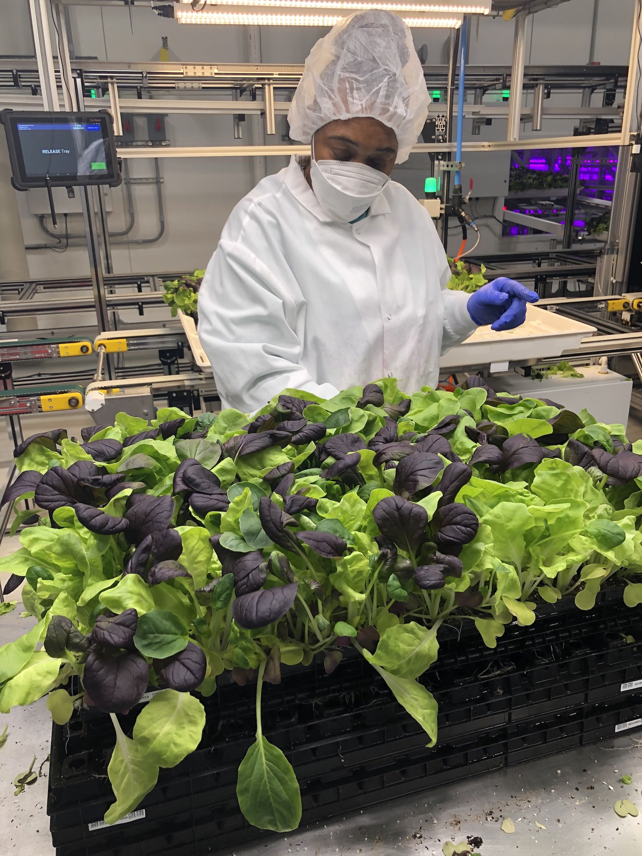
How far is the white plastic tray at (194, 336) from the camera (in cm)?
232.2
